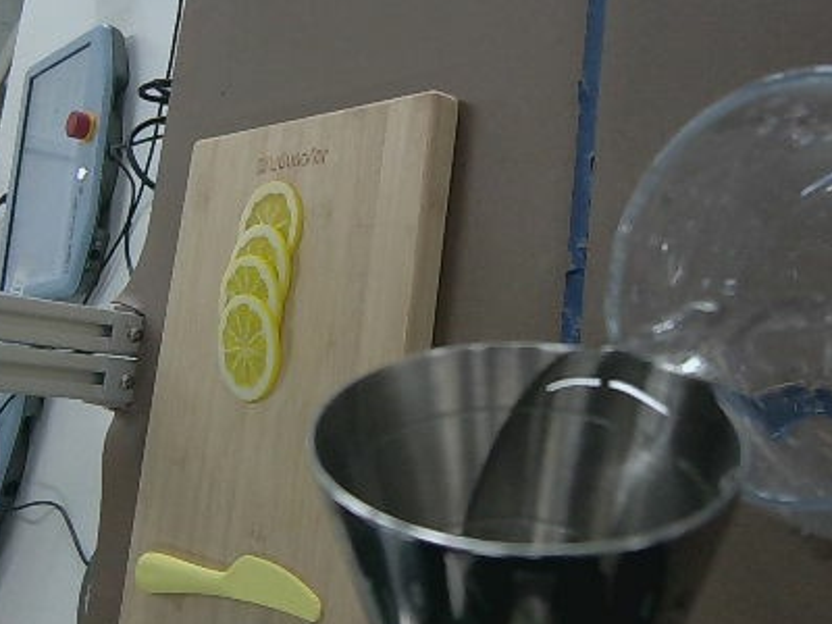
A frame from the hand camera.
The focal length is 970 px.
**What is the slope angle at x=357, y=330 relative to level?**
0°

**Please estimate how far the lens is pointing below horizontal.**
42°

